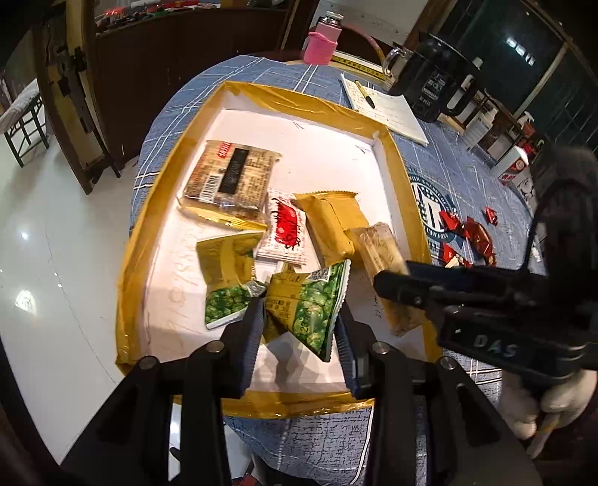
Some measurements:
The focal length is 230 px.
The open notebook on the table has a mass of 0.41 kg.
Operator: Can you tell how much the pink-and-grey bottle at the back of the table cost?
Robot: No, I can't tell its price from a photo.
Operator: What's the camera's distance to the brown cracker pack at <232, 179>?
Robot: The brown cracker pack at <232, 179> sits 7.2 inches from the camera.
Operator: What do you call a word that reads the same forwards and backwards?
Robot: It's called a palindrome.
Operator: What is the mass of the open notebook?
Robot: 0.41 kg.
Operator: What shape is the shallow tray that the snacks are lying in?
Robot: It's roughly rectangular.
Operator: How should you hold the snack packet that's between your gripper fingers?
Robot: Grip it gently but firmly, so the wrapper doesn't burst and the contents aren't crushed.
